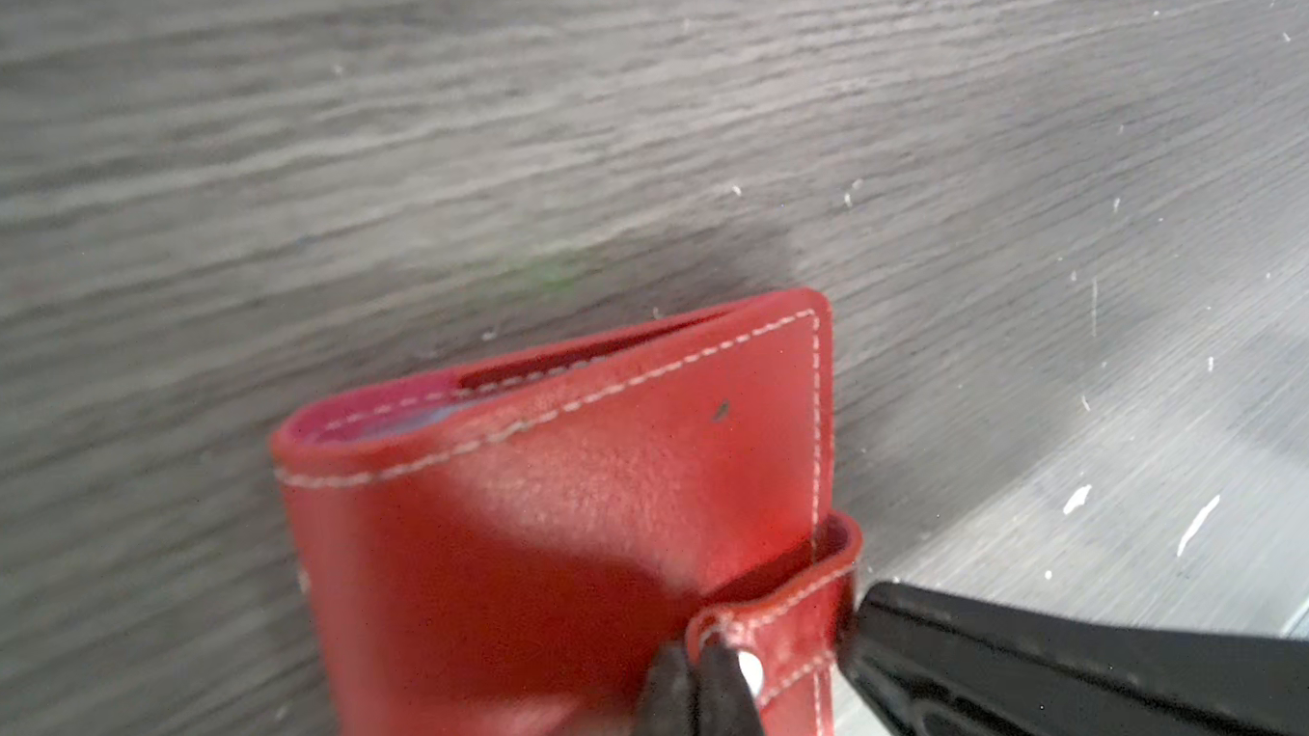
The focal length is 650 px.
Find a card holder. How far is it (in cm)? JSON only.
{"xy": [554, 508], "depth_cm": 7.2}
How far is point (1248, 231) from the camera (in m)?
0.209
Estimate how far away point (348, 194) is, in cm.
6.9
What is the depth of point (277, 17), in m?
0.062
